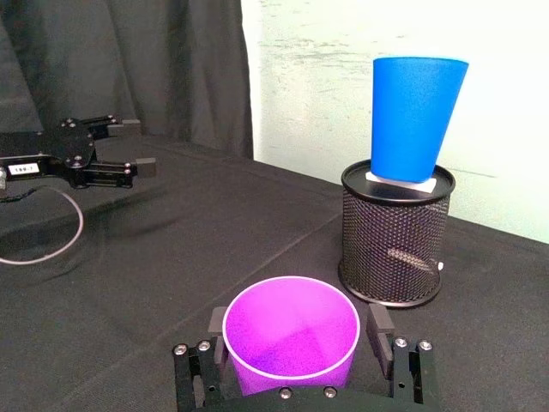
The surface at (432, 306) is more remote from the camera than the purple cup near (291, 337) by 4.0 in.
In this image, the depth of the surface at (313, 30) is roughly 30.2 in.
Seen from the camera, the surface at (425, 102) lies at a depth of 8.6 in.
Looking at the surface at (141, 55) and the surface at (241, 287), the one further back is the surface at (141, 55).
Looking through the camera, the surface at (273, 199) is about 18.5 in away.
